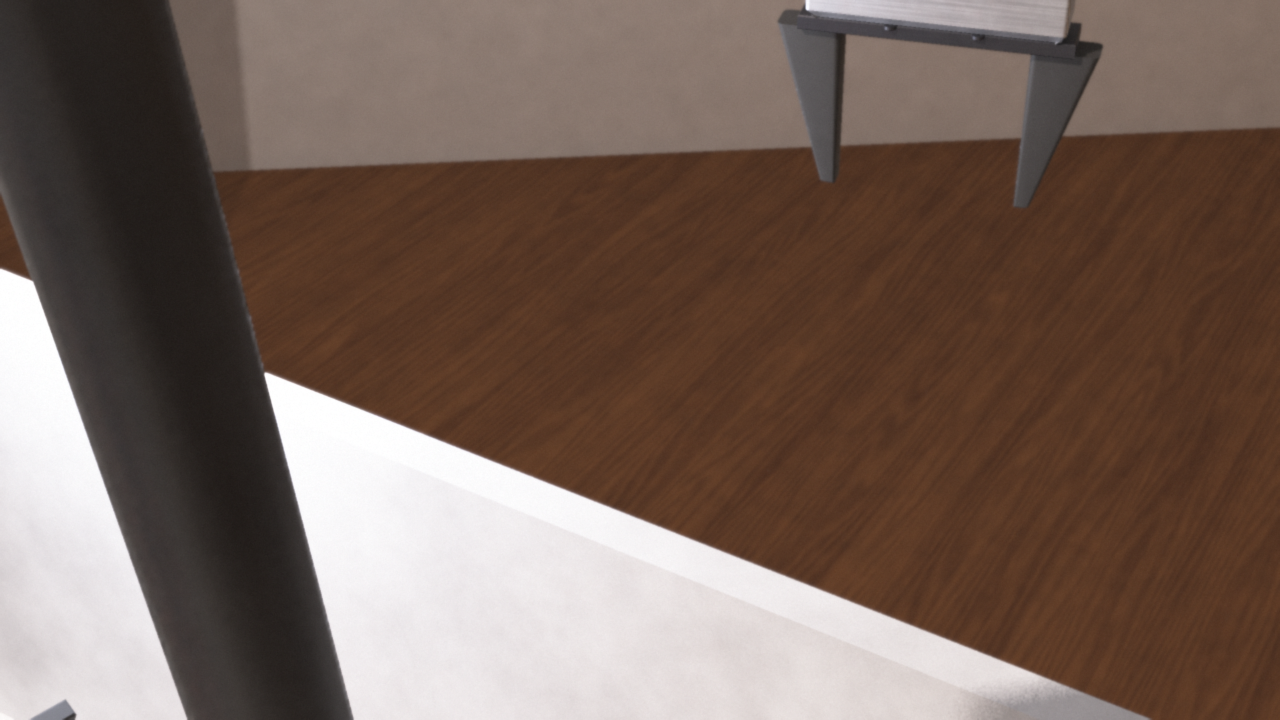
### The spot at (789, 85) — depth?
354.2 centimetres

### Camera-to-spot at (145, 135) range?
33.8 centimetres

### Compute the norm of the vector from the spot at (796, 33) to the spot at (145, 135).
41.3 centimetres

### Is the gap between the camera and the spot at (143, 21) smaller than 14 centimetres?
No

### Is the spot at (879, 269) in excess of 400 centimetres from the lens?
No

### Find the depth of the spot at (832, 257).
324.5 centimetres

